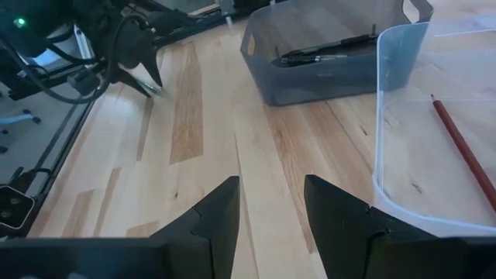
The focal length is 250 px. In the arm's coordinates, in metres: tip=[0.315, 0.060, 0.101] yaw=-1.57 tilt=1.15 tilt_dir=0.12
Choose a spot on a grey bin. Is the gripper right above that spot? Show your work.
Grey bin: at (297, 24)
Where the gripper would land: (302, 272)
Gap right in the picture: about 0.046 m
Gap up in the picture: about 0.349 m
Picture right, in the arm's axes = (cos(yaw), sin(yaw)) = (cos(-1.57), sin(-1.57)) = (0.001, -1.000)
Picture up, in the arm's axes = (-sin(yaw), cos(yaw)) = (1.000, 0.001)
Move = gap right * picture right + gap up * picture up = 0.046 * (0.001, -1.000) + 0.349 * (1.000, 0.001) = (0.349, -0.046) m
Goal = tip + move = (0.315, 0.060) + (0.349, -0.046) = (0.664, 0.014) m
Length of the move = sqrt(0.349^2 + (-0.046)^2) = 0.352 m
Lined up (within 0.02 m)? 0.352 >= 0.02, so no
